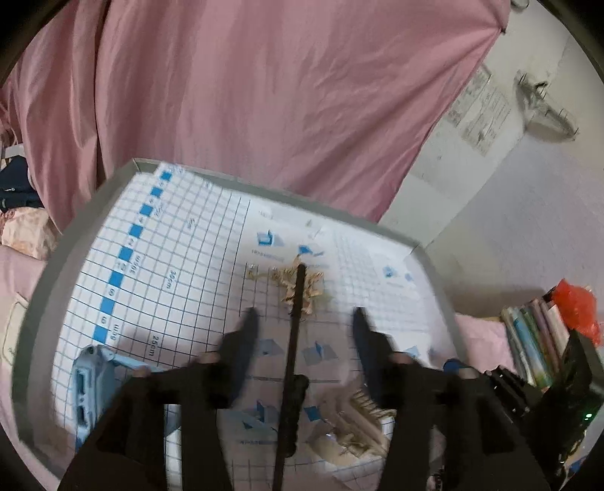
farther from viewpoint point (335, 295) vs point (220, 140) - Point (220, 140).
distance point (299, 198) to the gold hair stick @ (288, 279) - 8.3 centimetres.
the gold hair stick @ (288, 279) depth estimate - 19.2 centimetres.
